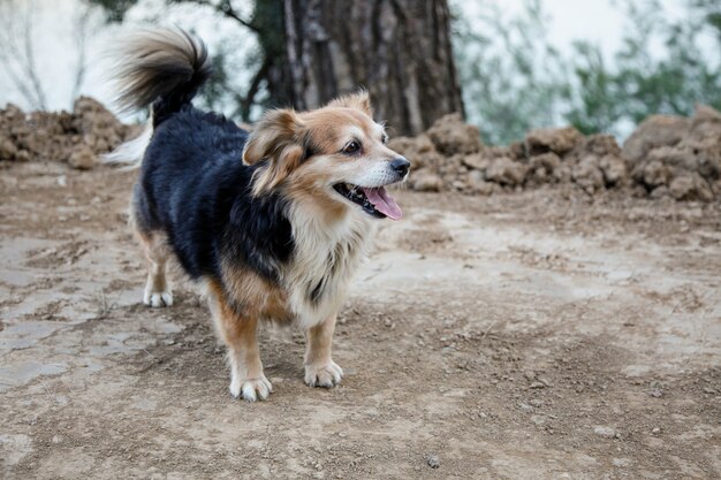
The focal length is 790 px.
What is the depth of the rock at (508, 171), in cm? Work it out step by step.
Edges: (487, 165), (525, 177)
Actual size ≈ 33.1 cm
Size in pixels = √((525 - 487)² + (177 - 165)²) = 40 px
Depth = focal length × actual size / size in pixels = 790 × 33.1 / 40 = 653.7 cm
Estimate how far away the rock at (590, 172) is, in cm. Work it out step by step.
Edges: (581, 159), (594, 193)
Actual size ≈ 29.5 cm
Size in pixels = √((594 - 581)² + (193 - 159)²) = 36 px
Depth = focal length × actual size / size in pixels = 790 × 29.5 / 36 = 647.4 cm
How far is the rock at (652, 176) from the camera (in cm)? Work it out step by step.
Edges: (631, 174), (671, 174)
Actual size ≈ 31.2 cm
Size in pixels = 671 - 631 = 40 px
Depth = focal length × actual size / size in pixels = 790 × 31.2 / 40 = 616.2 cm
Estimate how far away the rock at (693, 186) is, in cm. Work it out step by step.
Edges: (668, 188), (711, 190)
Actual size ≈ 32.7 cm
Size in pixels = √((711 - 668)² + (190 - 188)²) = 43 px
Depth = focal length × actual size / size in pixels = 790 × 32.7 / 43 = 600.8 cm
